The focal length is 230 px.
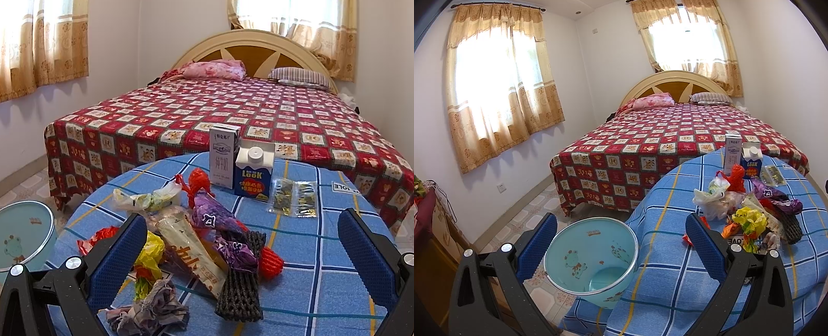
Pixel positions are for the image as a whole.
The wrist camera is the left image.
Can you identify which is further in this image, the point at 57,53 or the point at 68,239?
the point at 57,53

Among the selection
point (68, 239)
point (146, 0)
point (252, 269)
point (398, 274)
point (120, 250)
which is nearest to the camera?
point (398, 274)

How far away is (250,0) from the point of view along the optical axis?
83.42 inches

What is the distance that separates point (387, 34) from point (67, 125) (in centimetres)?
307.2

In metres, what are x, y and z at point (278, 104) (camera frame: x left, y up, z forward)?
(-0.408, 0.366, 1.270)

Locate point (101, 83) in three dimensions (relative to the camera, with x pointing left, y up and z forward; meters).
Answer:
(1.224, 0.916, 2.334)

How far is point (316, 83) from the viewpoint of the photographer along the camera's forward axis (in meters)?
1.939

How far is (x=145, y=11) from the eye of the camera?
2.531 metres

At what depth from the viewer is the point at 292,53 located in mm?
2203

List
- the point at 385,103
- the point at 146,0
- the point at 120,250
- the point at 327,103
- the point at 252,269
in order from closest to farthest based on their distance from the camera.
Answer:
the point at 120,250 → the point at 252,269 → the point at 327,103 → the point at 385,103 → the point at 146,0

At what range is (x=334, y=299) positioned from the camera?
0.780 ft

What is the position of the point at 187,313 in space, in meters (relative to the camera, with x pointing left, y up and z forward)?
(0.030, -0.179, 0.247)

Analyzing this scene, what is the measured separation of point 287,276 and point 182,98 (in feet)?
4.175

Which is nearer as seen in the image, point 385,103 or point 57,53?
point 57,53

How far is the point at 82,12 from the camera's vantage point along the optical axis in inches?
64.17

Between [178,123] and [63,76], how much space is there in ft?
5.309

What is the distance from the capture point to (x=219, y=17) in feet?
7.596

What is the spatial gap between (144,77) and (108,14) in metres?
1.039

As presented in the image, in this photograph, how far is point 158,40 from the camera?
2.659 m

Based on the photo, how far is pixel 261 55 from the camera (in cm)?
232.6

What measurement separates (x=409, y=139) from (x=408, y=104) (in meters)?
0.357

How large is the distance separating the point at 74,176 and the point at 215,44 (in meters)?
2.133

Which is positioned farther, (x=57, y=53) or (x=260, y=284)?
(x=57, y=53)
